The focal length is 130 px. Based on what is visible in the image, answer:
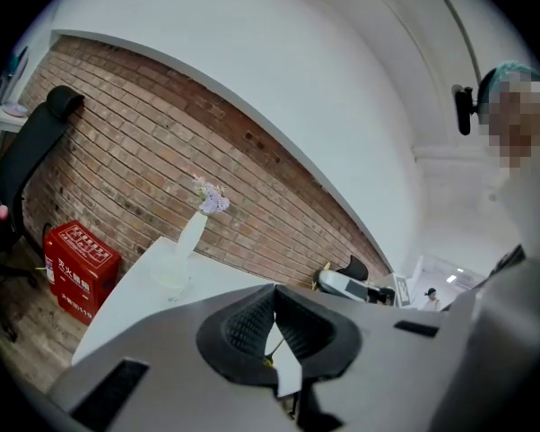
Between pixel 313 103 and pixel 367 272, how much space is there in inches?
51.15

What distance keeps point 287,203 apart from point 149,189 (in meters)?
0.717

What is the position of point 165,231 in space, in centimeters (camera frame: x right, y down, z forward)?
(-50.7, 7.4, 56.7)

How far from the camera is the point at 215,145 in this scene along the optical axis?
58.2cm

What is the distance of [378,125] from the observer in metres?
0.787

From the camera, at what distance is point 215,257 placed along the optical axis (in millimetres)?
686

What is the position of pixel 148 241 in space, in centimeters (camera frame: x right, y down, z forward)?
(-60.2, 12.4, 53.9)

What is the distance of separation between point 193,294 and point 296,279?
29.72 inches

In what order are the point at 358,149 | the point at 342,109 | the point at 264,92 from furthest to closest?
the point at 358,149
the point at 342,109
the point at 264,92

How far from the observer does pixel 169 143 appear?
19.71 inches

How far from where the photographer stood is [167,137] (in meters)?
0.491

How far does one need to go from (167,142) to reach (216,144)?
23.3 centimetres

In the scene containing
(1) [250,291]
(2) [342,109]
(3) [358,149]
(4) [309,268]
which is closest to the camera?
(1) [250,291]

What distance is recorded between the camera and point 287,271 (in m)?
0.892

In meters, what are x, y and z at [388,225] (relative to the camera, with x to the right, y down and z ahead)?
(1.207, 0.092, 1.108)

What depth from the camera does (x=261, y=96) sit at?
47.1 cm

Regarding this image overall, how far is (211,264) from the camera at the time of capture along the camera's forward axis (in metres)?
0.620

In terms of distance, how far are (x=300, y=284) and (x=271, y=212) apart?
640 millimetres

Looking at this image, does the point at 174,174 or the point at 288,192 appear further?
the point at 288,192

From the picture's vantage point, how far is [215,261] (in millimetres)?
679

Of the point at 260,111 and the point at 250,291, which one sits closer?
the point at 250,291

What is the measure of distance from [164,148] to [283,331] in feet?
2.483

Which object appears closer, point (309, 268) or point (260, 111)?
point (260, 111)
